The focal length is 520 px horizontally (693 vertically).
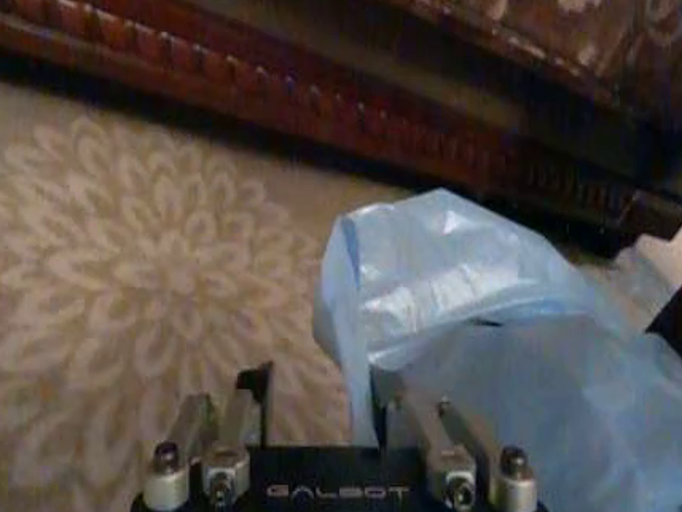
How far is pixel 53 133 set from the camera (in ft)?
1.871

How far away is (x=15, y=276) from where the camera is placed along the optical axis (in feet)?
1.438

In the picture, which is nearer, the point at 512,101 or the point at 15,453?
the point at 15,453

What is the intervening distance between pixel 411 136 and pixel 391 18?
0.503ft

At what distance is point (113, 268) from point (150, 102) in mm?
271

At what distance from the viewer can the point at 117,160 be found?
60.0cm

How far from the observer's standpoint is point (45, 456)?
0.366 m

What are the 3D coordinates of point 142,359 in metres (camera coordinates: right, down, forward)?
(-0.179, 0.070, 0.458)

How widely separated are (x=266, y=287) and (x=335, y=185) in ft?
0.875

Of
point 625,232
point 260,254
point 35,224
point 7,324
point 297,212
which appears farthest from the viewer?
point 625,232

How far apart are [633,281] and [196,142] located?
3.533ft

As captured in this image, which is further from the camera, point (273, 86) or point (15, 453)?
point (273, 86)

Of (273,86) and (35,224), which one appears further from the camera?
(273,86)

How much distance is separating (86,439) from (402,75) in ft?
1.763

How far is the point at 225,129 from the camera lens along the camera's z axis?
30.22 inches

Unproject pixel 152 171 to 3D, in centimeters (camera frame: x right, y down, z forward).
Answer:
(-23.5, -7.9, 62.3)

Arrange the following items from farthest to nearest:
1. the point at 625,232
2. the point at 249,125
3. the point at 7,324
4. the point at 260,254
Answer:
the point at 625,232 → the point at 249,125 → the point at 260,254 → the point at 7,324

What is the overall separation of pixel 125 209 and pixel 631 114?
2.562ft

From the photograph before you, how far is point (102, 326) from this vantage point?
45.7 centimetres

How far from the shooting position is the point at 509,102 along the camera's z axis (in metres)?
0.858

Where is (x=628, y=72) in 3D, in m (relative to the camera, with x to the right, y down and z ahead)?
(0.419, -0.203, 0.784)

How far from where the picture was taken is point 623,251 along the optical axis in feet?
4.588

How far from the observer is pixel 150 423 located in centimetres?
42.6
